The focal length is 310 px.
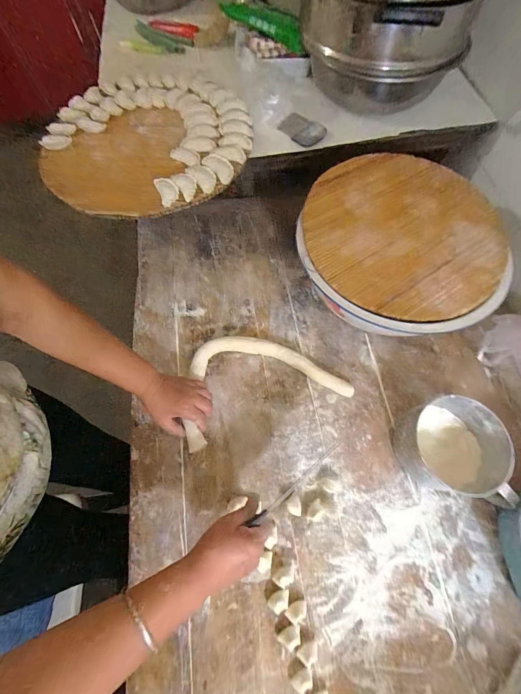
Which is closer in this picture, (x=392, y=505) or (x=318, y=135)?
(x=392, y=505)

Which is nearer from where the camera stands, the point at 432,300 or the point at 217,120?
the point at 432,300

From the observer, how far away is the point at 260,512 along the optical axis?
418mm

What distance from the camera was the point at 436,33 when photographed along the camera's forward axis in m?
0.509

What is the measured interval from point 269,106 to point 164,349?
55.8 centimetres

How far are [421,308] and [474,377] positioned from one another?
0.710ft

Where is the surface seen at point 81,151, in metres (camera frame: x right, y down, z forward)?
(-0.377, -0.412, 0.643)

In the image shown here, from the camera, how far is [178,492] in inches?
20.52

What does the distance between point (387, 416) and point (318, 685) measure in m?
0.398

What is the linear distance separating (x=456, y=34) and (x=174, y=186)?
549mm

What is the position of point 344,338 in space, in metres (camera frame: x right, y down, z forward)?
(0.171, -0.017, 0.620)

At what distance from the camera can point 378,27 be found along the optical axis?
49.3cm

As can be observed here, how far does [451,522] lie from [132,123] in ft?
3.229

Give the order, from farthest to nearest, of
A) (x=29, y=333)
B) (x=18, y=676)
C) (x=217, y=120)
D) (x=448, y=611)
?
(x=217, y=120)
(x=448, y=611)
(x=29, y=333)
(x=18, y=676)

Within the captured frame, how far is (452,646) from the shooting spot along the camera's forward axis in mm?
440

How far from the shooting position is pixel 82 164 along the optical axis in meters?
0.638

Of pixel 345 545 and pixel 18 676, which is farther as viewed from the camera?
pixel 345 545

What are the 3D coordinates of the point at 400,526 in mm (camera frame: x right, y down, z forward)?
(227, 292, 496)

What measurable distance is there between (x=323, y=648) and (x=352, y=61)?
3.210ft

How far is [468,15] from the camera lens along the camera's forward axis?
1.617ft

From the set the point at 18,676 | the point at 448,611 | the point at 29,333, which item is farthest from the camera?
the point at 448,611

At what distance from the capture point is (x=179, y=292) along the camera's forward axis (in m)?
0.669

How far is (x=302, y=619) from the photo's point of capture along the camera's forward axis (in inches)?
17.64
